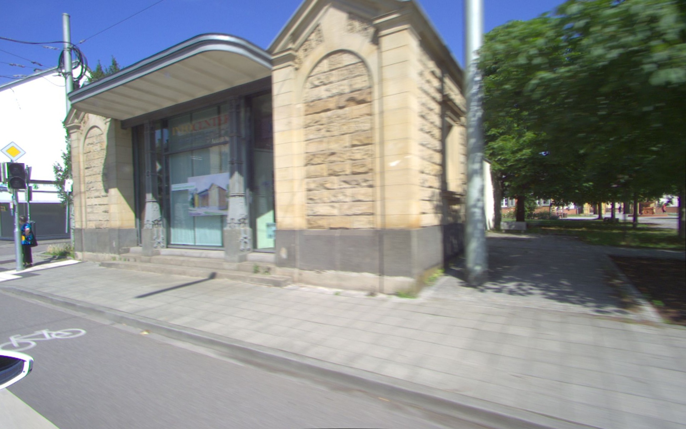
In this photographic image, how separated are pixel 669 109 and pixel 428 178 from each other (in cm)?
452

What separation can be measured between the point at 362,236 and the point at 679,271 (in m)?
6.11

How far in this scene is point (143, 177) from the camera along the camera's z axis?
32.9ft

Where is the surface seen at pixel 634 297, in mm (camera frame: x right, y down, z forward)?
(4389, 1101, 5285)

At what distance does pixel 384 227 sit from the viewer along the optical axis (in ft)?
20.0

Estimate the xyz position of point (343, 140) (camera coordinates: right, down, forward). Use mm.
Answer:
(-6, -1396, 6314)

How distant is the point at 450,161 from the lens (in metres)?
6.41

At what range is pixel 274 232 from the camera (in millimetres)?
7137

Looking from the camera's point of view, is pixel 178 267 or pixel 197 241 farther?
pixel 197 241

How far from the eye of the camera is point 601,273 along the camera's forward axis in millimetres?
6819

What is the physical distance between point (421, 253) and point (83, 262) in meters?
10.2

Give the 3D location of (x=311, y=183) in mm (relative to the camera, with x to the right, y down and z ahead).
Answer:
(-623, -696, 6766)

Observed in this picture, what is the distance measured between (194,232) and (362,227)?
5784 mm

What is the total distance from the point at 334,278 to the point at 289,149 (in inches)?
103

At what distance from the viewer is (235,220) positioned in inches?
343

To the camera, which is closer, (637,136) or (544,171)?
(637,136)

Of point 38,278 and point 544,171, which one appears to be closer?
point 38,278

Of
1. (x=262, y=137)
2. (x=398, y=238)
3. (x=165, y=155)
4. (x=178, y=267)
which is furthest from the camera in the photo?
(x=165, y=155)

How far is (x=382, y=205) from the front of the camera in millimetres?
5967

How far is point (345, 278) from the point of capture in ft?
20.7

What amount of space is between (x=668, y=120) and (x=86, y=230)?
14.6 m

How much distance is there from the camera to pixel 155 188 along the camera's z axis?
1039 cm

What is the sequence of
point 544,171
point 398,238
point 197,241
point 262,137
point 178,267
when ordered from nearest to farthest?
1. point 398,238
2. point 262,137
3. point 178,267
4. point 197,241
5. point 544,171
